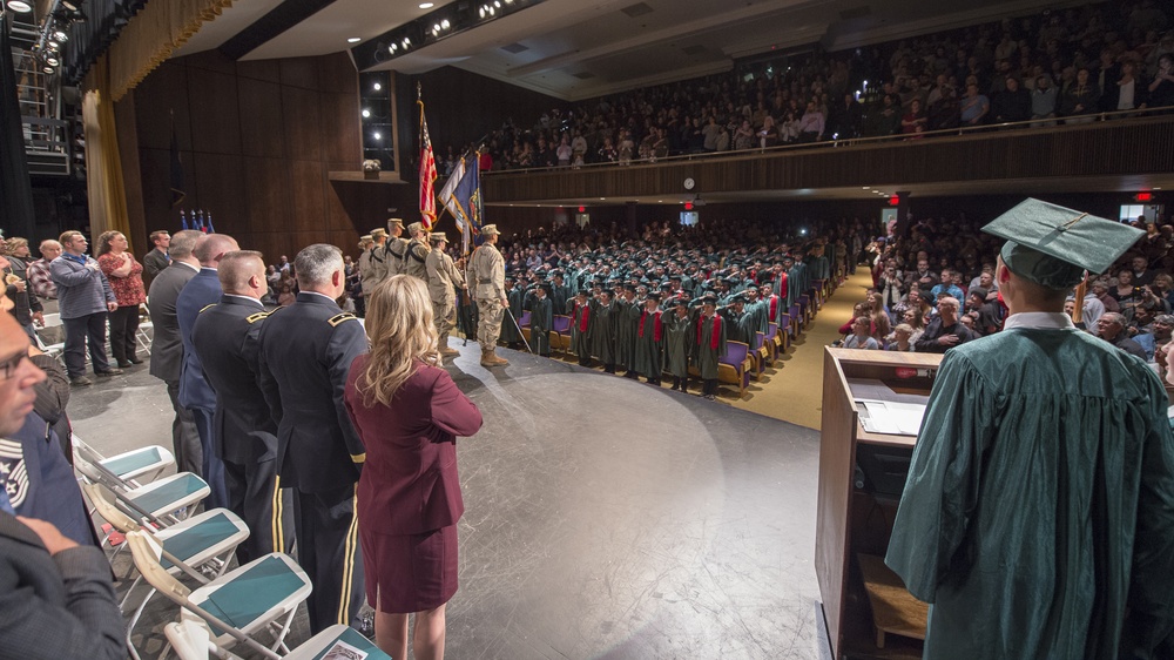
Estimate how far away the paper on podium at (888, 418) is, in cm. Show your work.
Edges: (859, 413), (923, 418)
True size ≈ 21.1 cm
Size in the image = √((923 - 859)² + (418 - 413)²) = 64 px
Focal length ≈ 580 px
Distance from the camera = focal length · true size / size in the image = 580 · 21.1 / 64 = 191.2 cm
